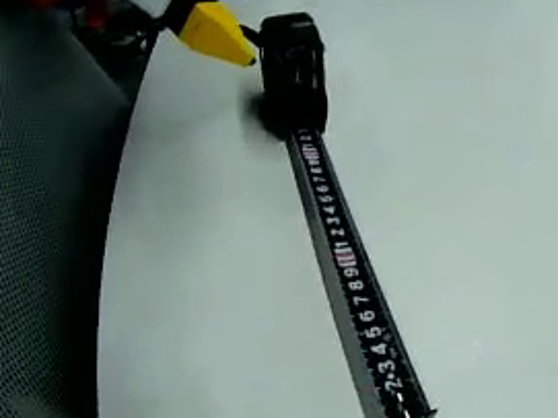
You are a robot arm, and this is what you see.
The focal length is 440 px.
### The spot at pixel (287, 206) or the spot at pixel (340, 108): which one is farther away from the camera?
the spot at pixel (340, 108)

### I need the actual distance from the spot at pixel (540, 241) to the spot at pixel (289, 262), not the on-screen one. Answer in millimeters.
161 mm

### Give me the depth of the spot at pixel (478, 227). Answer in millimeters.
257 mm

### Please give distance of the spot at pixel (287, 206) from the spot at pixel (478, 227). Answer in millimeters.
127 mm

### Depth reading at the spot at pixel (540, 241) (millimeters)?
242 mm

